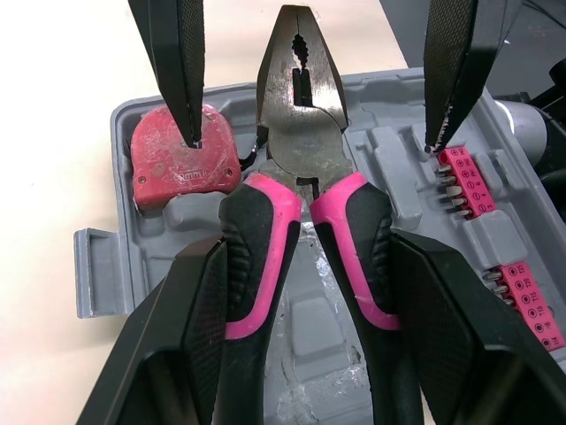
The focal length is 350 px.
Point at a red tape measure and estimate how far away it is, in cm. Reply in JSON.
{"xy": [181, 158], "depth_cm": 19.2}
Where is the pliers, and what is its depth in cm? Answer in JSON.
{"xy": [301, 158], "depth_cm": 10.6}
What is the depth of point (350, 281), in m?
0.083
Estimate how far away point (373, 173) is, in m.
0.206
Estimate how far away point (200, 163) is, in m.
0.193
